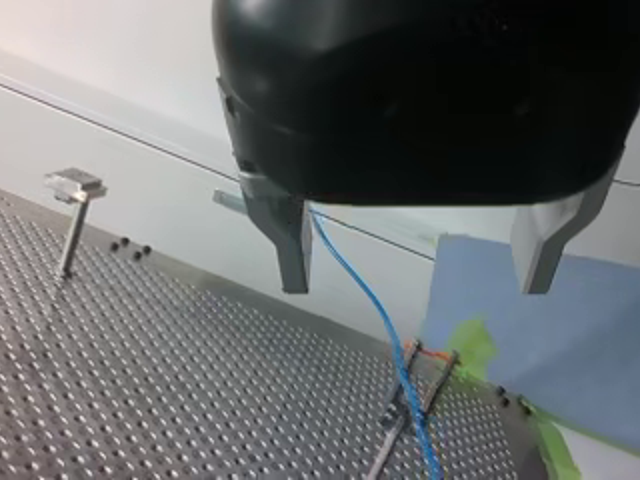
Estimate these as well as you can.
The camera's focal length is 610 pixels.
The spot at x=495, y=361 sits thirty-nine inches from the camera.
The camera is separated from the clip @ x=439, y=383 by fifteen inches.
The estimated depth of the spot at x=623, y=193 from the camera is fifty-three inches.
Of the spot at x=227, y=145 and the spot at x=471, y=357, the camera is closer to the spot at x=471, y=357.
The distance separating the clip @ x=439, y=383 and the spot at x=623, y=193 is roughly forty-five inches.
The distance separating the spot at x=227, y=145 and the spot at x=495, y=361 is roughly thirty-one inches.
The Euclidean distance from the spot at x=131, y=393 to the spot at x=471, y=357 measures nineteen inches.
